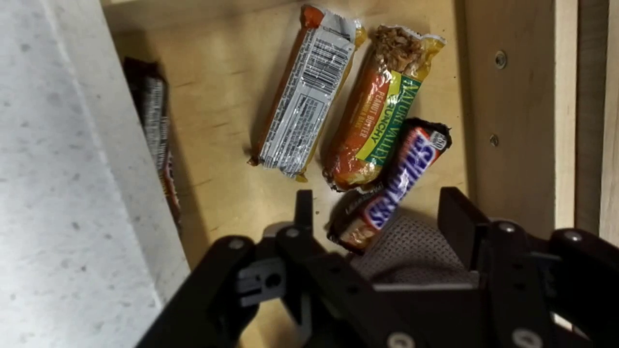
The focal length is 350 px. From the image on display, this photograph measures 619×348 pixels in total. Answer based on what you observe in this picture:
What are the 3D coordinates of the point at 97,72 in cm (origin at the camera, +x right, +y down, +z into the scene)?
(-7.5, -3.4, 12.4)

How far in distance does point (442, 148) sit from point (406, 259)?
9.9cm

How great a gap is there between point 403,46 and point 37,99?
0.704 ft

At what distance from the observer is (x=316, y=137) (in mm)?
253

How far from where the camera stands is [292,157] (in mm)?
254

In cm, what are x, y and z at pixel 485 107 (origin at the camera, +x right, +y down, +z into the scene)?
(12.8, -4.6, 26.2)

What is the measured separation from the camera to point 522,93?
21.8cm

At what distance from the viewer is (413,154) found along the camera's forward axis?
0.819 feet

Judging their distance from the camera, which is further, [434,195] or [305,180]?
[434,195]

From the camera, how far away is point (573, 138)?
0.653 ft

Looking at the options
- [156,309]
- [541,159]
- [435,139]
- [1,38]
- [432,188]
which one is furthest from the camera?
[432,188]

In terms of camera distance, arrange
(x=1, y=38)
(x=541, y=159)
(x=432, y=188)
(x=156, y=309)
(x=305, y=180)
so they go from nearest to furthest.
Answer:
(x=1, y=38) → (x=156, y=309) → (x=541, y=159) → (x=305, y=180) → (x=432, y=188)

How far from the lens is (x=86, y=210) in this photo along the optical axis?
0.396 ft

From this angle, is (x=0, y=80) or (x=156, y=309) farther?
(x=156, y=309)

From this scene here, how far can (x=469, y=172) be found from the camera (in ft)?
0.976

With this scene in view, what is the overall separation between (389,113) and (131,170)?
17.5 centimetres

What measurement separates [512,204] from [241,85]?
215 millimetres

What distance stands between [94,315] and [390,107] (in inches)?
8.09

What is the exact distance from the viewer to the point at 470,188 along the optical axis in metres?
0.301

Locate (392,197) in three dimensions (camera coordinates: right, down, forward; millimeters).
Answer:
(59, 20, 261)

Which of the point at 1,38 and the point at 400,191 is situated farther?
the point at 400,191

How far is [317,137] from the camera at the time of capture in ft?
0.835

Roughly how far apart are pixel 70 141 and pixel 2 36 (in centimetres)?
3.5
